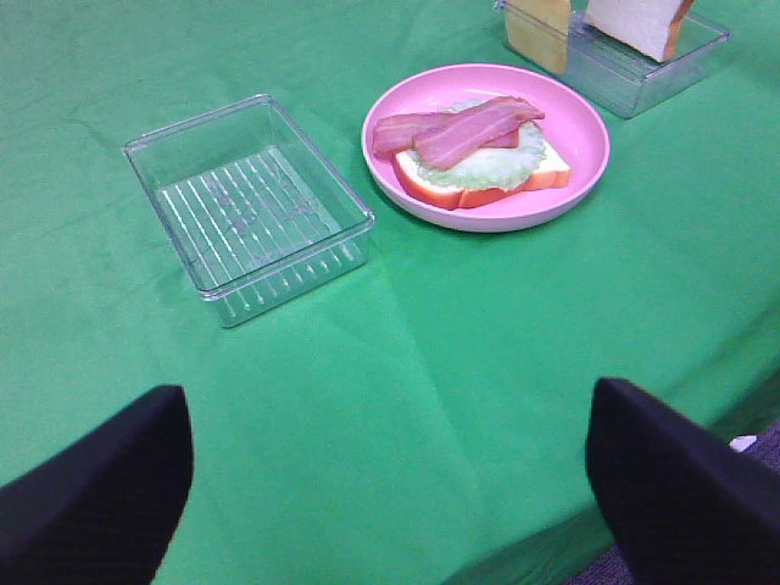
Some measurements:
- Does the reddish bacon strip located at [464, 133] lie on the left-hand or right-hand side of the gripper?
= right
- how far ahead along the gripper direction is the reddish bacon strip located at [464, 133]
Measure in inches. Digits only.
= 16.5
